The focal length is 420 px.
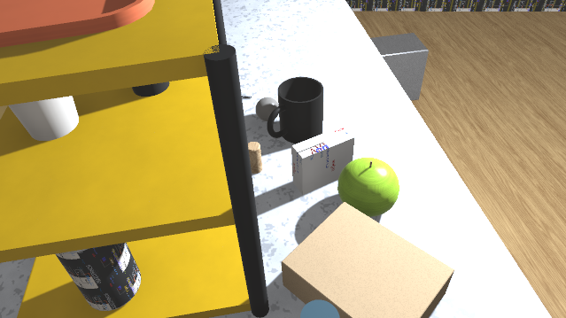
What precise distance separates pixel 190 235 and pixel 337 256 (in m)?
0.195

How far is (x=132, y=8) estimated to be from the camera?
301mm

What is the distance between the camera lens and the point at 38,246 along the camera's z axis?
35.9cm

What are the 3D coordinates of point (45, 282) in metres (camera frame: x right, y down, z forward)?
(-0.294, 0.152, 0.511)

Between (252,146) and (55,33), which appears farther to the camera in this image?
(252,146)

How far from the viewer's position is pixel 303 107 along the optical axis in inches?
25.53

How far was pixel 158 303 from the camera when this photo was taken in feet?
1.600

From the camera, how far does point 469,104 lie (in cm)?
199.3

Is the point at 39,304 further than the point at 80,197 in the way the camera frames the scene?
Yes

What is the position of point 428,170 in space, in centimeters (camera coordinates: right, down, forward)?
(21.5, 1.6, 64.7)

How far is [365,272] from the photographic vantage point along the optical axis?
0.470 m

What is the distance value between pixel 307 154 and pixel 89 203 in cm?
28.8

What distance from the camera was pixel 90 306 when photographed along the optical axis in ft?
1.599

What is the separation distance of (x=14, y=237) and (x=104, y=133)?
146mm

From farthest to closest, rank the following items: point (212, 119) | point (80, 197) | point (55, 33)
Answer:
point (212, 119) → point (80, 197) → point (55, 33)

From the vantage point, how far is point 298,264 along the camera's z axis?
1.572 feet

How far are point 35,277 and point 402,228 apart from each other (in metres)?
0.473
